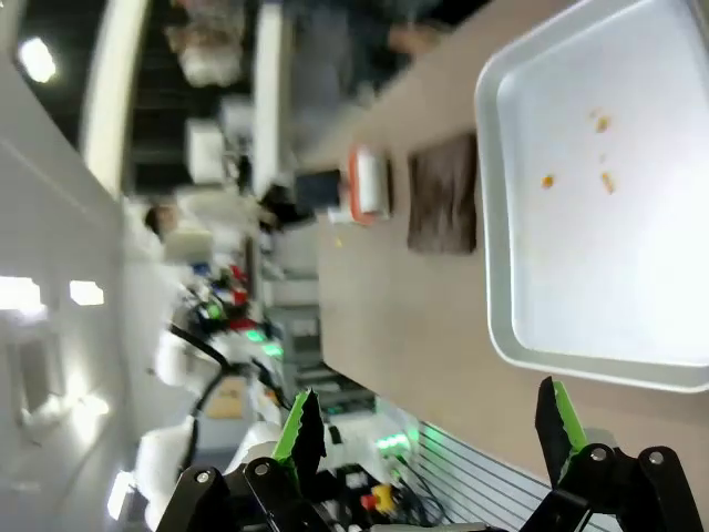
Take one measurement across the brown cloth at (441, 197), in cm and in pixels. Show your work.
Actual span: about 16.0 cm
Endpoints: (441, 253), (443, 142)
Span in pixels = sqrt((443 - 441)^2 + (253 - 142)^2) = 111 px
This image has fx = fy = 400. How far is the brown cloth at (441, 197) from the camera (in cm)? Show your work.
Depth = focal length * actual span / span in pixels = 400 * 16.0 / 111 = 57.7 cm
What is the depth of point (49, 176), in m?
2.768
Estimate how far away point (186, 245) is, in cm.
580.8
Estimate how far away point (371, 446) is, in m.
0.926
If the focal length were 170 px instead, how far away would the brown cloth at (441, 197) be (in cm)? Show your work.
Depth = focal length * actual span / span in pixels = 170 * 16.0 / 111 = 24.5 cm
